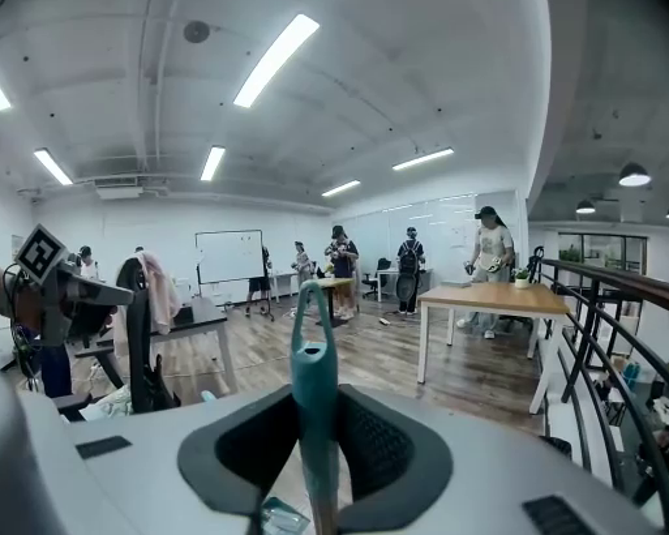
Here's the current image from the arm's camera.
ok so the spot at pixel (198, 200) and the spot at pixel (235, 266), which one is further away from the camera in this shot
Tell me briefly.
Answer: It's the spot at pixel (198, 200).
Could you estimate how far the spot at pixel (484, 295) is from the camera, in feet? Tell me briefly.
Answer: About 4.1 feet from the camera.
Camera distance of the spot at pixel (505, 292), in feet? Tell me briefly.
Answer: I'd say 4.2 feet.
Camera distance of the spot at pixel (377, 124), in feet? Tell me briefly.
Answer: 11.7 feet or so.
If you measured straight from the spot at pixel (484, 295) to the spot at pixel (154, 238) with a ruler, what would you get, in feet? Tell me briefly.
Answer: Best guess: 18.5 feet.
